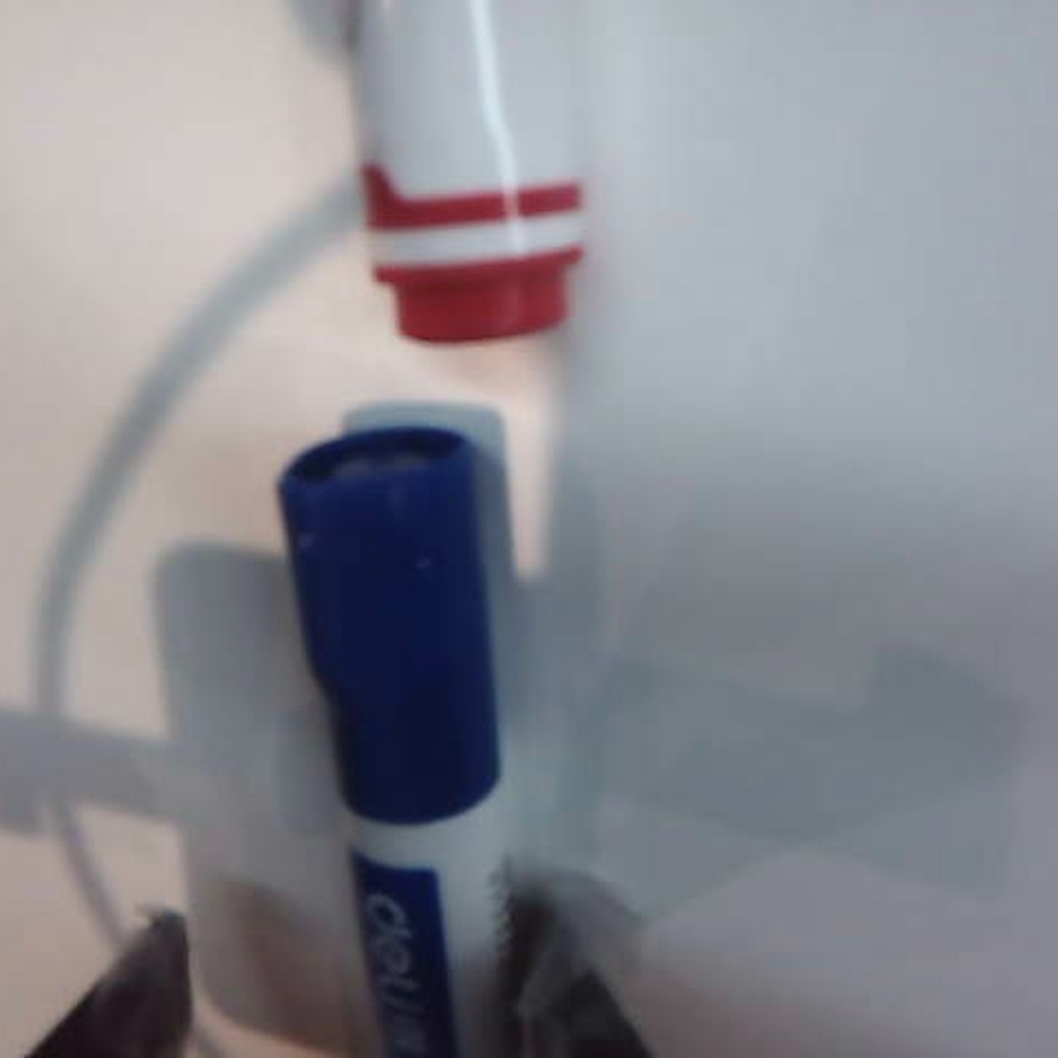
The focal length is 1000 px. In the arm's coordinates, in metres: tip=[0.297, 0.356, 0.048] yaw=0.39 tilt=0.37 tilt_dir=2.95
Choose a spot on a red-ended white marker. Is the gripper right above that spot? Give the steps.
Red-ended white marker: pixel (470, 153)
Spot straight below the gripper: (366, 916)
Offset right in the picture ≈ 0.012 m
Offset up in the picture ≈ 0.069 m
Picture right, in the arm's axes = (cos(yaw), sin(yaw)) = (cos(0.39), sin(0.39)) = (0.925, 0.380)
Picture up, in the arm's axes = (-sin(yaw), cos(yaw)) = (-0.380, 0.925)
Move = offset right * picture right + offset up * picture up = 0.012 * (0.925, 0.380) + 0.069 * (-0.380, 0.925) = (-0.015, 0.068) m
Target = tip + move = (0.297, 0.356) + (-0.015, 0.068) = (0.282, 0.424) m
Distance to move = sqrt((-0.015)^2 + 0.068^2) = 0.070 m
Lined up (within 0.02 m)? 0.070 >= 0.02, so no
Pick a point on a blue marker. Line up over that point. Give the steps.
Blue marker: pixel (375, 505)
Spot straight below the gripper: (366, 916)
Offset right in the picture ≈ 0.004 m
Offset up in the picture ≈ 0.044 m
Picture right, in the arm's axes = (cos(yaw), sin(yaw)) = (cos(0.39), sin(0.39)) = (0.925, 0.380)
Picture up, in the arm's axes = (-sin(yaw), cos(yaw)) = (-0.380, 0.925)
Move = offset right * picture right + offset up * picture up = 0.004 * (0.925, 0.380) + 0.044 * (-0.380, 0.925) = (-0.013, 0.042) m
Target = tip + move = (0.297, 0.356) + (-0.013, 0.042) = (0.284, 0.398) m
Distance to move = sqrt((-0.013)^2 + 0.042^2) = 0.044 m
Lined up before moving (within 0.02 m)? 0.044 >= 0.02, so no
